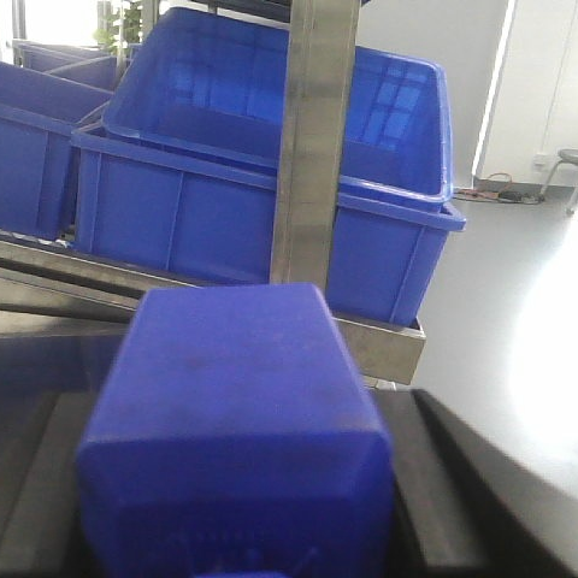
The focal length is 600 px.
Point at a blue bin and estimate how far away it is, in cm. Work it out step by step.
Pixel: (233, 456)
Endpoints: (86, 431), (387, 431)
Size in the image = 387 - 86 = 301 px
Actual size ~ 3.8 cm
Distance = focal length * actual size / size in the image = 600 * 3.8 / 301 = 7.6 cm
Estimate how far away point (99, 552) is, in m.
0.077
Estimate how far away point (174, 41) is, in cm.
86.7
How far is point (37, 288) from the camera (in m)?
0.698
